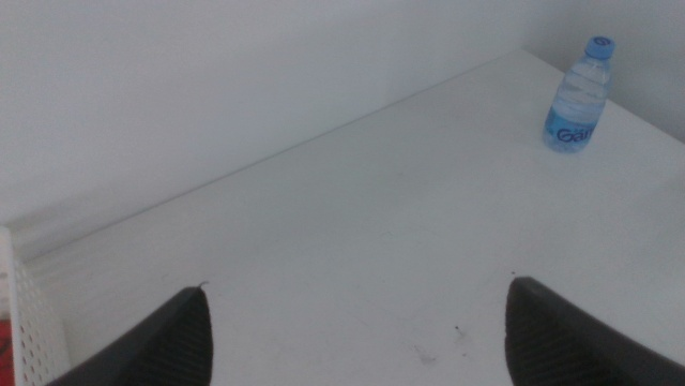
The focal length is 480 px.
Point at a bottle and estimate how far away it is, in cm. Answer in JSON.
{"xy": [579, 102], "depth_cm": 63.3}
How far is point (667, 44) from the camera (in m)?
0.808
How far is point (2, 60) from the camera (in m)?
0.453
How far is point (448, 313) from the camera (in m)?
0.536
